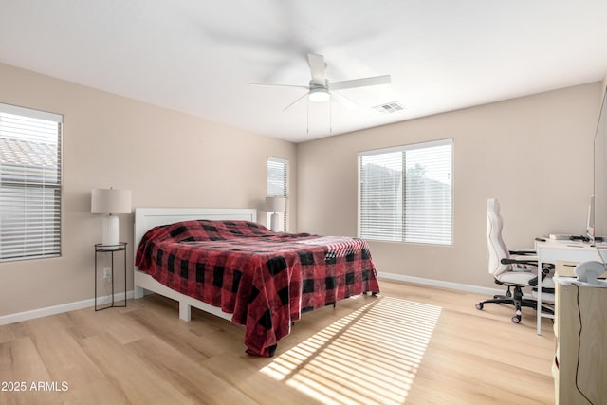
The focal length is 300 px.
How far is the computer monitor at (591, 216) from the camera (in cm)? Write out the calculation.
Endpoints: (591, 195), (591, 242)
Real size ≈ 39.4 cm
Apparent size = 242 - 195 = 47 px
Depth = focal length × real size / apparent size = 300 × 39.4 / 47 = 251.5 cm
